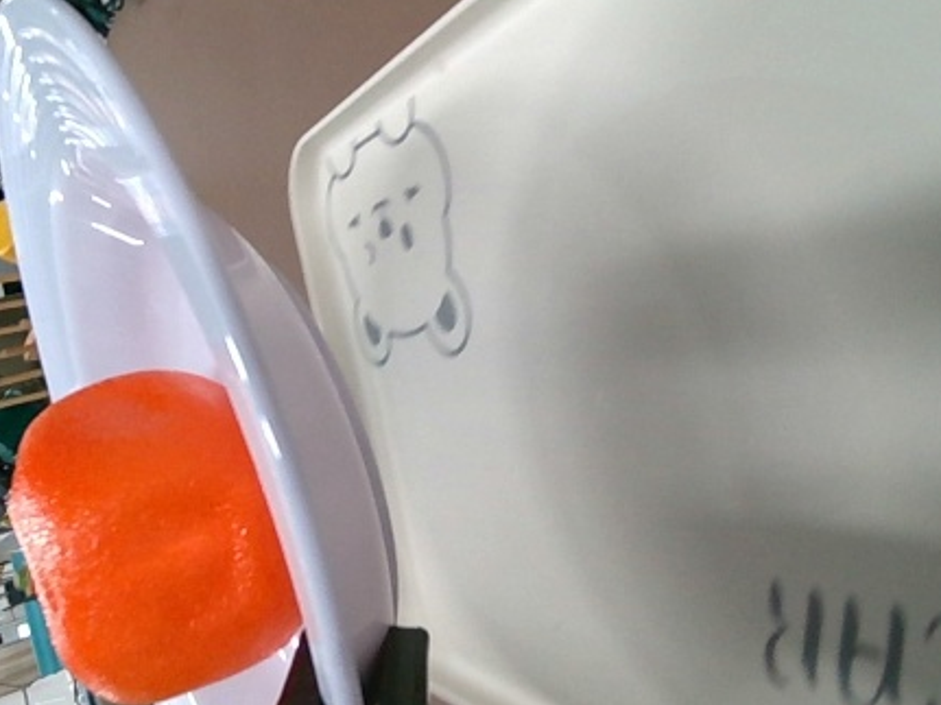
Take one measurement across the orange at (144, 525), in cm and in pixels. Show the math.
Physical size ≈ 6.6 cm
Edges: (92, 385), (204, 685)
Size in the image = √((204 − 92)² + (685 − 385)²) = 320 px
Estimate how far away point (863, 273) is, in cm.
17.9
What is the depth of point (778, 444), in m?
0.207
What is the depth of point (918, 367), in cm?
17.3
